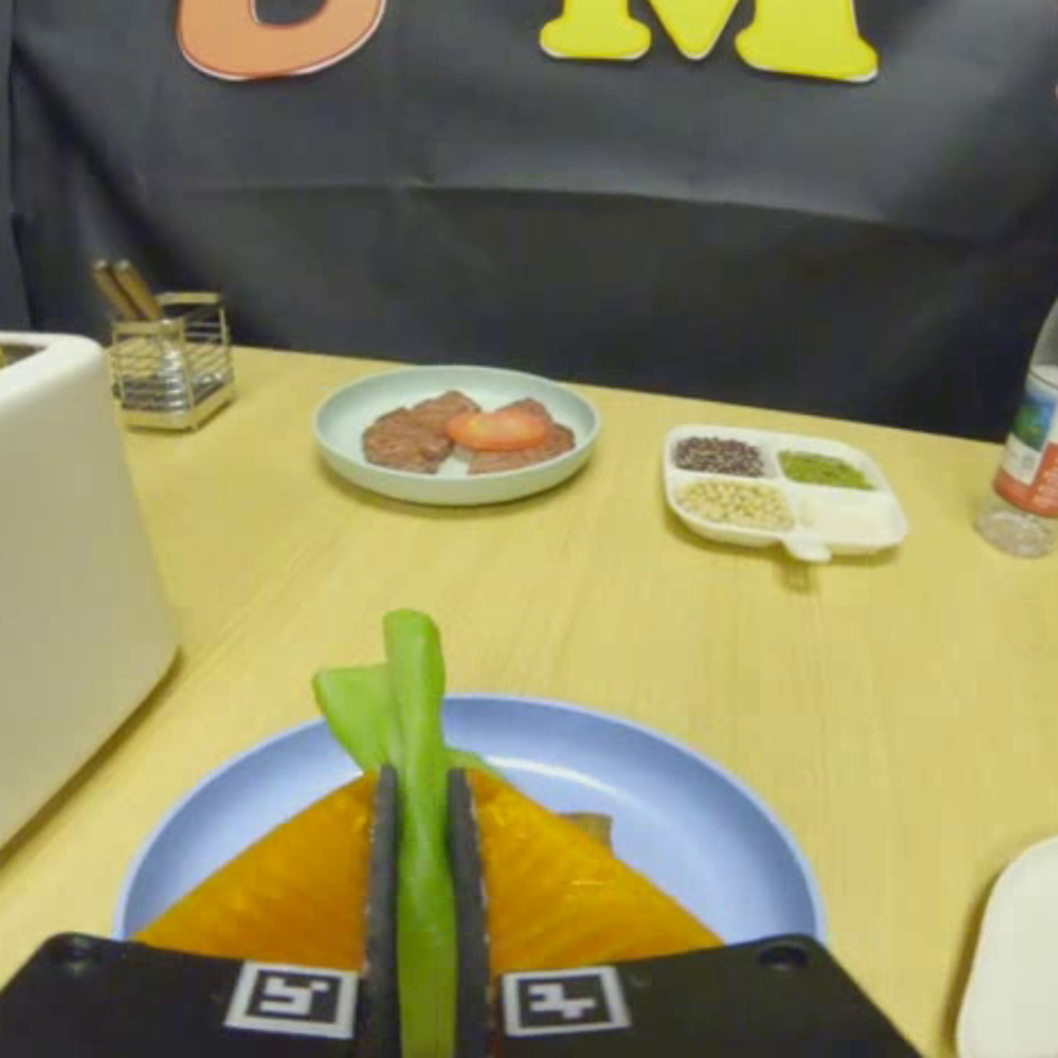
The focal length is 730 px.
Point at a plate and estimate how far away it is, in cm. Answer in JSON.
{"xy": [391, 391], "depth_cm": 57.7}
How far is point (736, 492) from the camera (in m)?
0.435
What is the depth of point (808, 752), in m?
0.245
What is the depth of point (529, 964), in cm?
7.2
